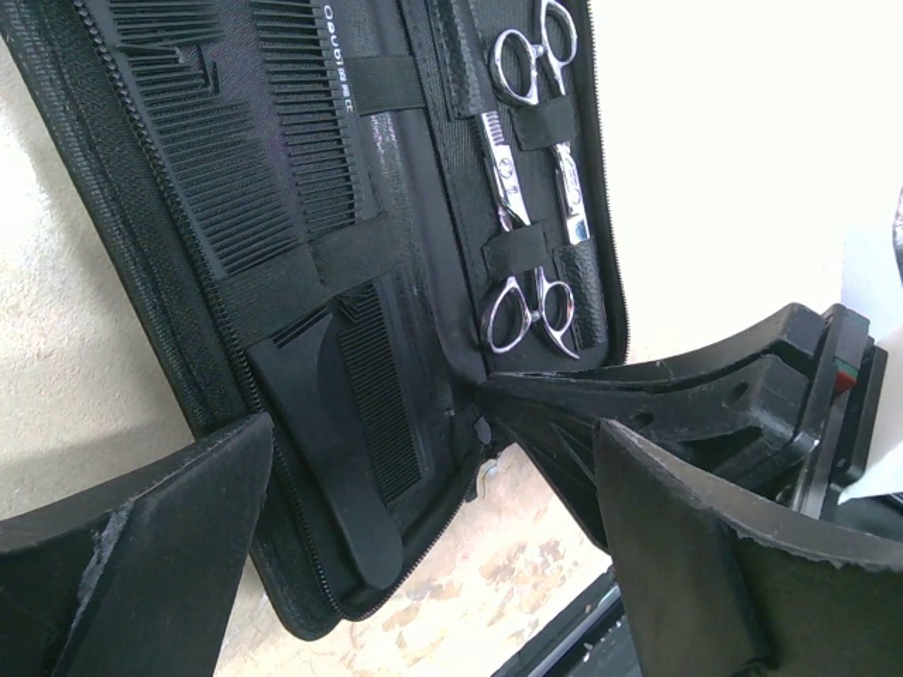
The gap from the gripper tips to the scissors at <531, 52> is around 165 mm.
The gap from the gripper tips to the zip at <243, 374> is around 52 mm.
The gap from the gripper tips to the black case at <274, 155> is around 89 mm.
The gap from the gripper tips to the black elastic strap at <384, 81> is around 121 mm.
